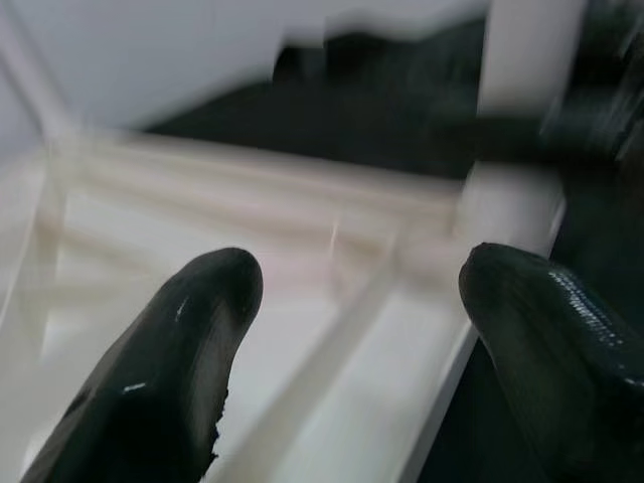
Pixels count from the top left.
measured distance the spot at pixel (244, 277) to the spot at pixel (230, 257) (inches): 0.2
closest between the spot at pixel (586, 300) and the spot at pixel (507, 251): spot at pixel (586, 300)
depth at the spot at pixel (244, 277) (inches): 3.5
